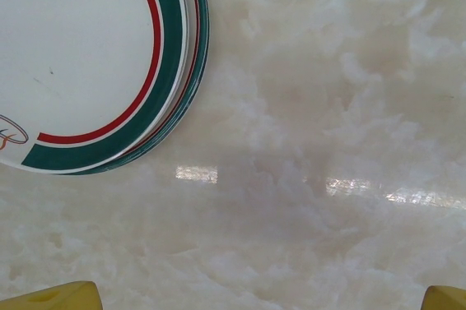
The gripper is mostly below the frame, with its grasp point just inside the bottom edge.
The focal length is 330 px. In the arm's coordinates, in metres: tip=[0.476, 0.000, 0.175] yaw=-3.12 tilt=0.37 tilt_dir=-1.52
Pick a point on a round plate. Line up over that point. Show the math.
Round plate: pixel (94, 53)
Spot straight below the gripper: (262, 208)
Error right in the picture ≈ -0.117 m
Error up in the picture ≈ 0.111 m
Picture right, in the arm's axes = (cos(yaw), sin(yaw)) = (cos(-3.12), sin(-3.12)) = (-1.000, -0.022)
Picture up, in the arm's axes = (-sin(yaw), cos(yaw)) = (0.022, -1.000)
Move = error right · picture right + error up · picture up = -0.117 · (-1.000, -0.022) + 0.111 · (0.022, -1.000) = (0.119, -0.108) m
Goal = tip + move = (0.476, 0.000) + (0.119, -0.108) = (0.595, -0.108) m
Distance to move = √(0.119² + (-0.108)²) = 0.161 m
Lined up before moving (within 0.02 m)? 0.161 ≥ 0.02, so no
